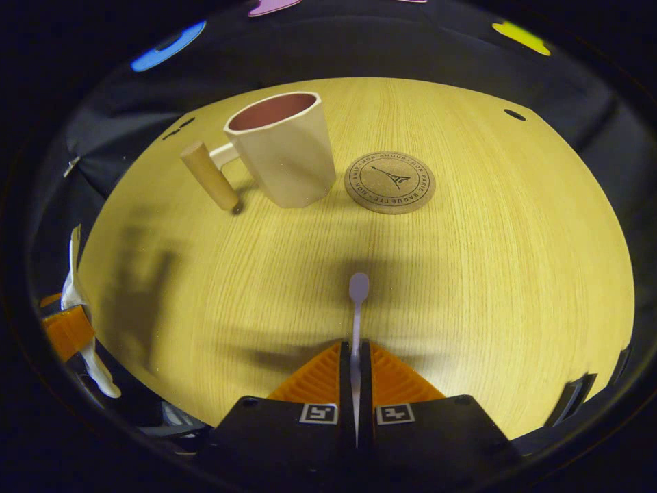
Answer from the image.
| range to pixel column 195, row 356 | 16 cm |
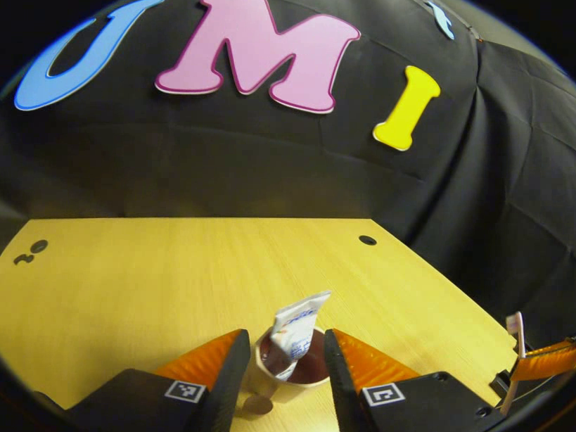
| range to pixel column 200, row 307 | 28 cm |
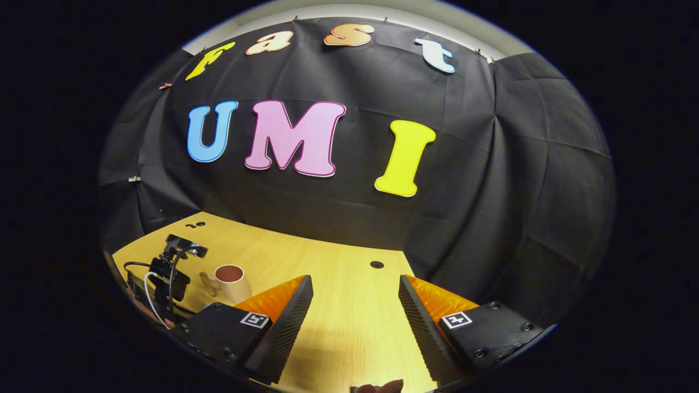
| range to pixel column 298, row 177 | 64 cm |
